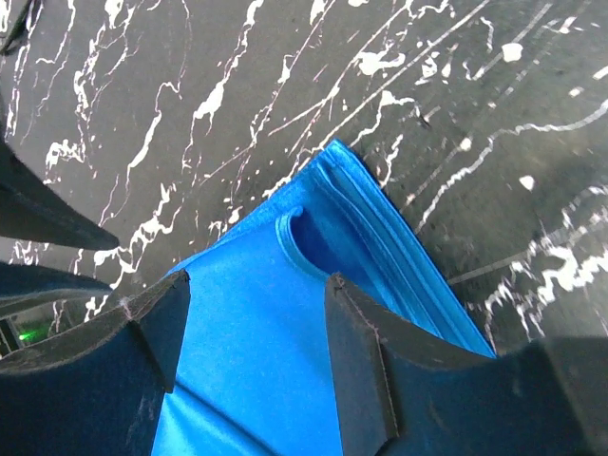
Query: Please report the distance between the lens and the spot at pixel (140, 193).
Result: 283 millimeters
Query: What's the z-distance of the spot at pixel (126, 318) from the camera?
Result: 94 millimeters
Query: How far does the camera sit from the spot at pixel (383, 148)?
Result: 187 millimeters
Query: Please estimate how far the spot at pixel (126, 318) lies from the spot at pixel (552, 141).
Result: 153 millimeters
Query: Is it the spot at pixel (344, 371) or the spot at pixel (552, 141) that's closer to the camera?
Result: the spot at pixel (344, 371)
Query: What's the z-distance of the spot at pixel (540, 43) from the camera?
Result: 153 millimeters
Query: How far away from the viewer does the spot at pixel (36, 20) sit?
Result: 340 millimeters
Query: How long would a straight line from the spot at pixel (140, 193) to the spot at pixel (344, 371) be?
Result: 224 millimeters
